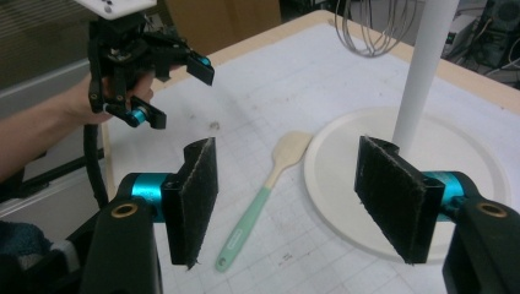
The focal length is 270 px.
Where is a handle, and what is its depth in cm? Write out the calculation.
Location: (237, 238)
Opposite edges: (219, 269), (266, 187)
Size in the image = √((266 − 219)² + (269 − 187)²) = 95 px
Actual size ≈ 10.4 cm
Distance = focal length × actual size ÷ size in the image = 270 × 10.4 ÷ 95 = 29.6 cm
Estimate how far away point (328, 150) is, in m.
0.339
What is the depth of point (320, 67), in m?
0.485
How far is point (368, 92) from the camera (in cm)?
41.4
